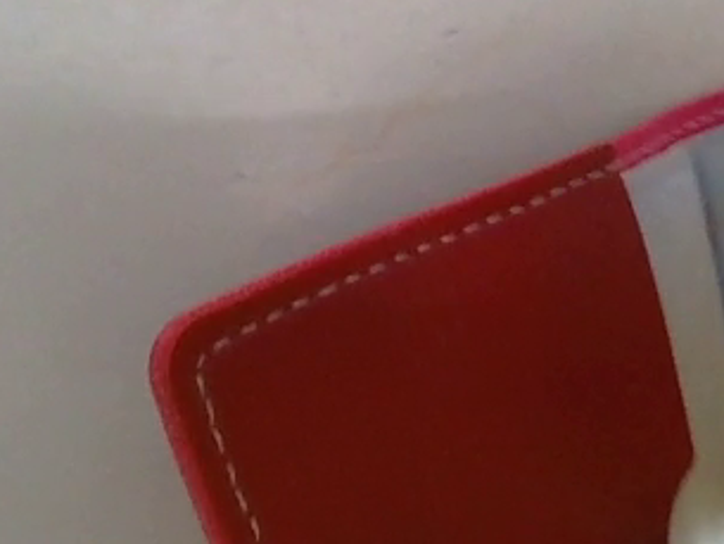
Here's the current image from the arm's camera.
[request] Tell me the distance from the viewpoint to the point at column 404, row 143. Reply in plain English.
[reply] Roughly 0.111 m.
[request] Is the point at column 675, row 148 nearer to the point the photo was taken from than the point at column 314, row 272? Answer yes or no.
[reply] no
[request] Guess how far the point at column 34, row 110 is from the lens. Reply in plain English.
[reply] Estimated at 0.100 m.
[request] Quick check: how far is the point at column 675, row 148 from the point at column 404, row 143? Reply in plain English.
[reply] ~0.036 m
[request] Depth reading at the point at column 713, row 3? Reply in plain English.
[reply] Close to 0.120 m.
